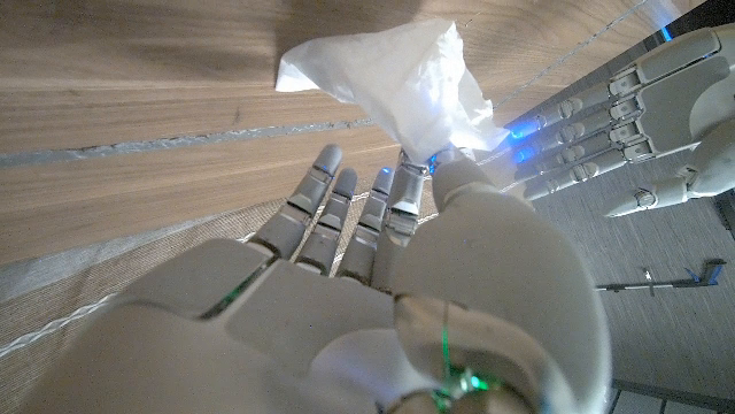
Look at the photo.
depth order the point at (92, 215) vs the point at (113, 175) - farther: point at (92, 215)
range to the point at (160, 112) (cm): 19.9
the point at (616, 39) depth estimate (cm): 43.9
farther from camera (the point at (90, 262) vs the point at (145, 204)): point at (90, 262)
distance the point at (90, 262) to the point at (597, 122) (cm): 66.5
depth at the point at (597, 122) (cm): 25.8
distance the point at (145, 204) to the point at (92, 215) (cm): 4.9
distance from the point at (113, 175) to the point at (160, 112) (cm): 10.3
